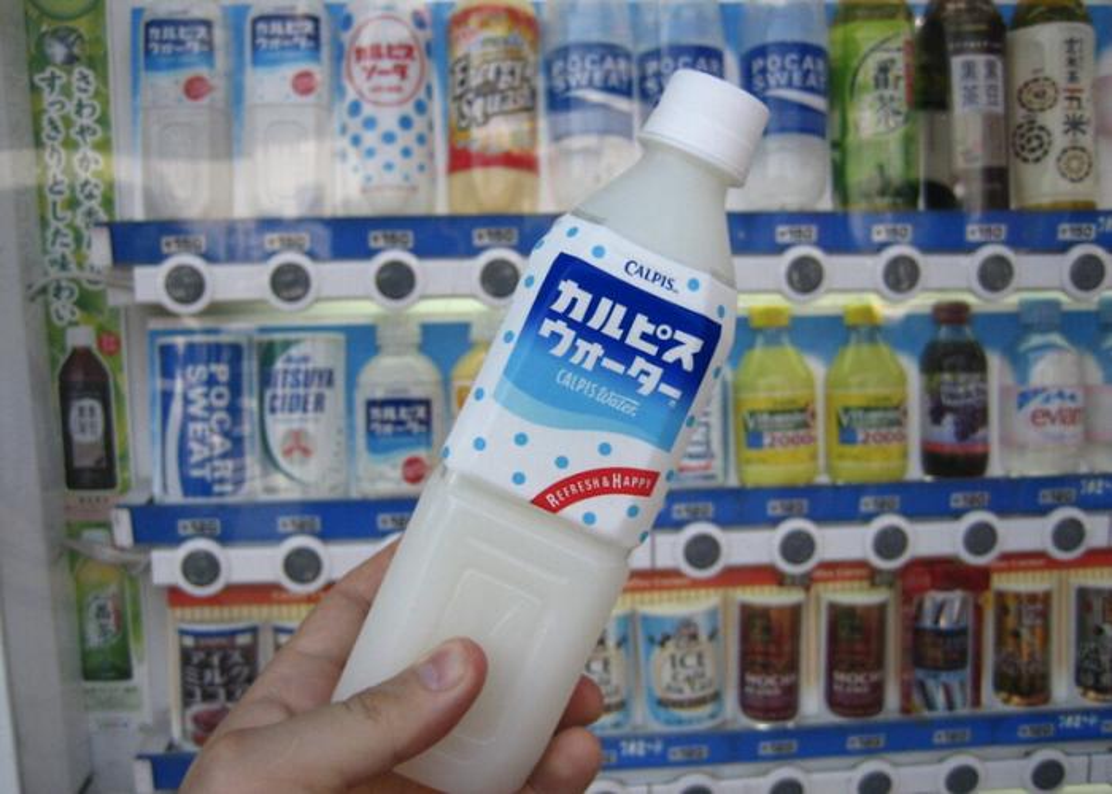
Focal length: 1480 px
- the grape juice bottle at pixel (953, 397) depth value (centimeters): 131
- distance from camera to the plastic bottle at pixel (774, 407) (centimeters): 128
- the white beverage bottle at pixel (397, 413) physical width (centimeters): 7
